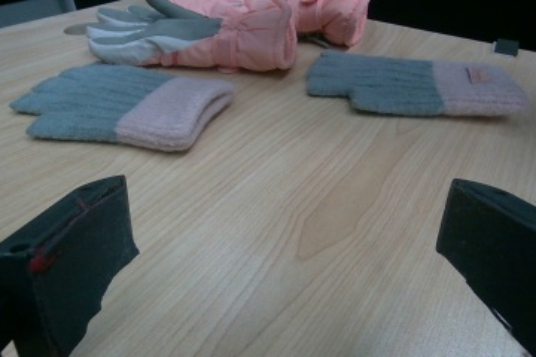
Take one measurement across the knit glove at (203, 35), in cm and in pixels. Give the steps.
True size ≈ 19.9 cm
Edges: (88, 35), (295, 35)
Size in the image = 295 − 88 = 207 px
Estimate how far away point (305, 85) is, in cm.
28.0
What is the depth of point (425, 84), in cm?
25.4
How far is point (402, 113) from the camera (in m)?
0.24
